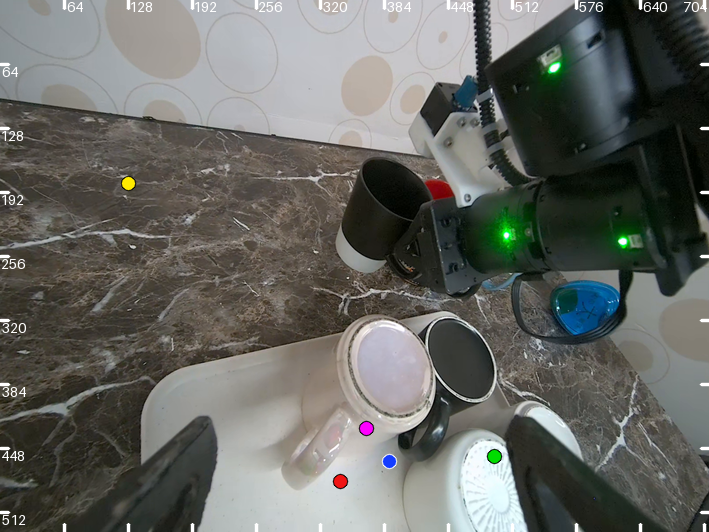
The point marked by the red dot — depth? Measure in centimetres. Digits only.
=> 27.3
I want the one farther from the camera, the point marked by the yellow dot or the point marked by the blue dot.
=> point marked by the yellow dot
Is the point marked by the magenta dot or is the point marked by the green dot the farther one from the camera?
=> point marked by the green dot
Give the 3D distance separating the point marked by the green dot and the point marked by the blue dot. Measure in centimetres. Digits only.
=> 10.3
